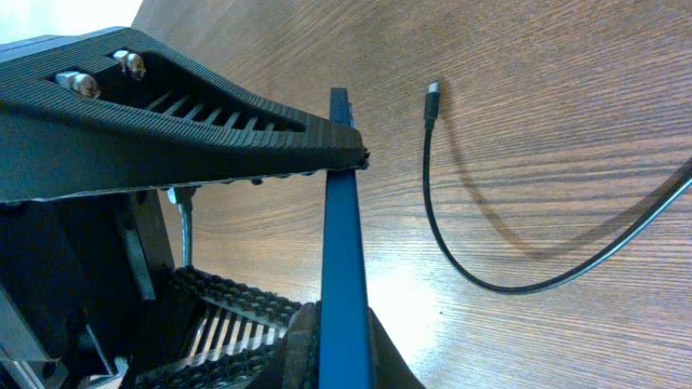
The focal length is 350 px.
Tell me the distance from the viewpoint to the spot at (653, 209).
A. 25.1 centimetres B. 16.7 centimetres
B

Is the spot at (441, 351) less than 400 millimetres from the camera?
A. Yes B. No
A

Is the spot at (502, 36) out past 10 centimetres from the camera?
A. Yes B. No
A

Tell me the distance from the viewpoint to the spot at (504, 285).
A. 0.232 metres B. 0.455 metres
A

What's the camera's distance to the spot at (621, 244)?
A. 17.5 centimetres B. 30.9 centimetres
A

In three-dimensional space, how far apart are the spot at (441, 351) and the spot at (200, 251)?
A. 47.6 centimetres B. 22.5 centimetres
A

